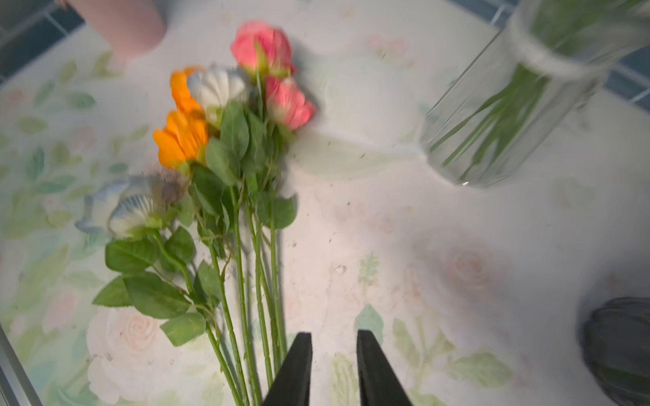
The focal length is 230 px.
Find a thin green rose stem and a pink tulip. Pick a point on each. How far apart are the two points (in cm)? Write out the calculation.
Thin green rose stem: pixel (235, 200), depth ≈ 26.3 cm
Pink tulip: pixel (289, 107), depth ≈ 26.1 cm
Difference in the image plane ≈ 11.8 cm
Depth difference = 26.3 − 26.1 = 0.2 cm
Straight-line distance = √(difference in the image plane² + depth difference²) = √(11.8² + 0.2²) = 11.8 cm
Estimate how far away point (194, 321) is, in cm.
23.6
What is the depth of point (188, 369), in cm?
24.0
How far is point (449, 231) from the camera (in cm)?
27.1
